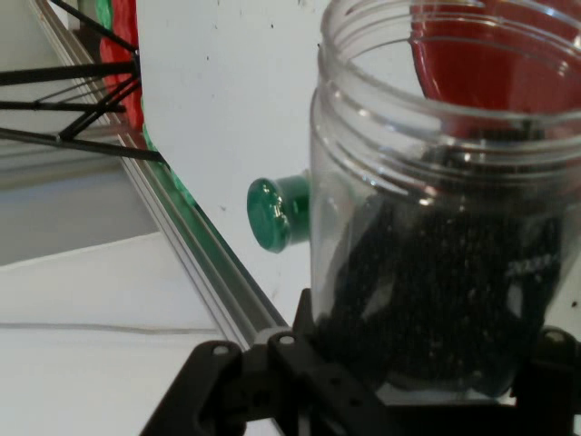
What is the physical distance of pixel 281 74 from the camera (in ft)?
1.39

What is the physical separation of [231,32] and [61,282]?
0.50m

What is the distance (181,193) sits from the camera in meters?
0.92

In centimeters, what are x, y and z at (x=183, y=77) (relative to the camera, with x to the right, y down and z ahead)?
(-12.1, -15.8, 62.2)

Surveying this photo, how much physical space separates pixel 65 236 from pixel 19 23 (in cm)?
98.9

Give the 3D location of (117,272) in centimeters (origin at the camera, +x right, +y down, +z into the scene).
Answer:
(-26.3, 8.4, 83.9)

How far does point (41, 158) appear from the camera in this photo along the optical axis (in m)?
1.06

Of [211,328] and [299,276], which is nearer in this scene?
[299,276]

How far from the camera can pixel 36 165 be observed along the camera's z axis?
1043mm

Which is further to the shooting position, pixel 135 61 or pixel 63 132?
pixel 135 61

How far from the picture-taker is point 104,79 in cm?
110.5

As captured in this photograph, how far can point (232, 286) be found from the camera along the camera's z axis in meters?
0.73

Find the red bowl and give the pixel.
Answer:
(508, 46)

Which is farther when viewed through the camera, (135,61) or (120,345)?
(135,61)

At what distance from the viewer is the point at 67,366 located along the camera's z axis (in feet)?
2.28

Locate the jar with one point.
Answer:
(436, 228)

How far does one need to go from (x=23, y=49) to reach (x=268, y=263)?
125.0 cm

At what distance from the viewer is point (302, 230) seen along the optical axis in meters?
0.26

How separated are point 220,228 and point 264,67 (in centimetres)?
22.7
